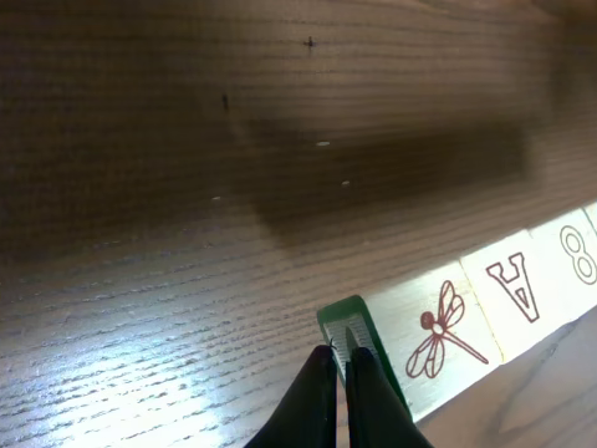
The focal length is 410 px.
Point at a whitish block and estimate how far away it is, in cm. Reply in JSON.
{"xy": [504, 268], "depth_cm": 11.4}
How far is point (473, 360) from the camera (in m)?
0.101
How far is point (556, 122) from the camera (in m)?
0.230
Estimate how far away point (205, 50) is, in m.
0.126
